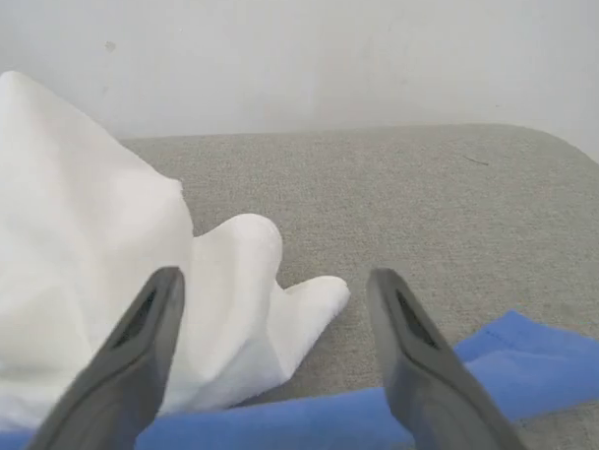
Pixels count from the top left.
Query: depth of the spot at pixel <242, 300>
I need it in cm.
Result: 17.3 cm
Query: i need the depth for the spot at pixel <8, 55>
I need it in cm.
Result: 49.1 cm
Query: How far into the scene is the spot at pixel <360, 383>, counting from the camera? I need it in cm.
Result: 22.4 cm
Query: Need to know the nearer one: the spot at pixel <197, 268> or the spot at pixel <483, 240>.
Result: the spot at pixel <197, 268>
